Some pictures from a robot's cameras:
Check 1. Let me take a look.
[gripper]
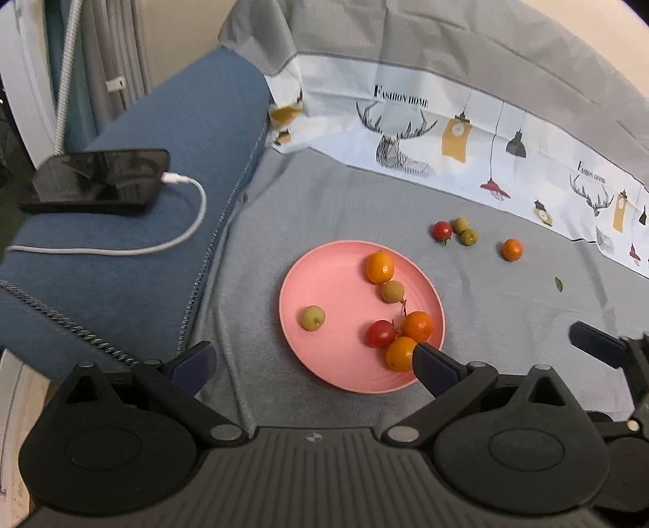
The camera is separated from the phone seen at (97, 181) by 205mm.
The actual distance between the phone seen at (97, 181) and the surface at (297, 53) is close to 467mm.
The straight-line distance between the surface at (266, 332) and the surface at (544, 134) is 764mm.
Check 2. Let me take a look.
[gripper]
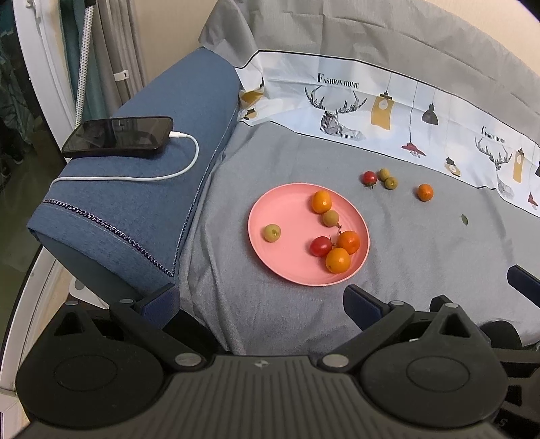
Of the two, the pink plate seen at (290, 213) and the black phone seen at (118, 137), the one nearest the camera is the black phone.
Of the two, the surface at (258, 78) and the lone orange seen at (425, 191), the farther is the surface at (258, 78).
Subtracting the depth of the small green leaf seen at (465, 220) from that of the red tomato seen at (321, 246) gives -82mm.
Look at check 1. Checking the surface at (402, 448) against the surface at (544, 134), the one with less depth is the surface at (402, 448).
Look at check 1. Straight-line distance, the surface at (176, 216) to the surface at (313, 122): 445mm.
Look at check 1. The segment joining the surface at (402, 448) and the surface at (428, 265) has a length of 393mm.
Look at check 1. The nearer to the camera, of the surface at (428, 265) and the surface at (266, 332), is the surface at (266, 332).
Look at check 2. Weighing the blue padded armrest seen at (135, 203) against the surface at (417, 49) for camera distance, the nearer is the blue padded armrest seen at (135, 203).
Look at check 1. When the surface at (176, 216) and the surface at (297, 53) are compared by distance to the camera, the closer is the surface at (176, 216).
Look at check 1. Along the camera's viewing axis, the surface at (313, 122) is 581mm out.
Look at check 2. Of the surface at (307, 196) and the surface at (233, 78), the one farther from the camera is the surface at (233, 78).
